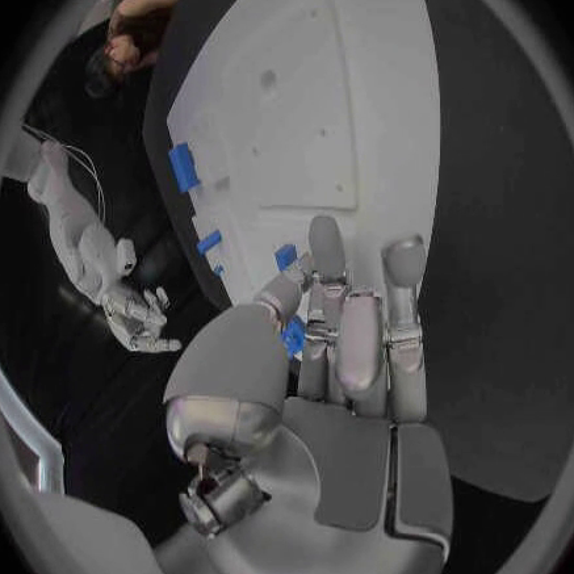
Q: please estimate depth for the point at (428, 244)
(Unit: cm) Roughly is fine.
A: 9 cm
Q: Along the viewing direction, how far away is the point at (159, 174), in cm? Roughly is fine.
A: 44 cm
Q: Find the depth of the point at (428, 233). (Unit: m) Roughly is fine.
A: 0.09 m
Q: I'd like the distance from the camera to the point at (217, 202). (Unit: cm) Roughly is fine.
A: 24 cm
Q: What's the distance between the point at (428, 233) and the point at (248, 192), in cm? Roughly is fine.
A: 17 cm
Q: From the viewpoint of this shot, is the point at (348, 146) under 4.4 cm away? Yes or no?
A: No
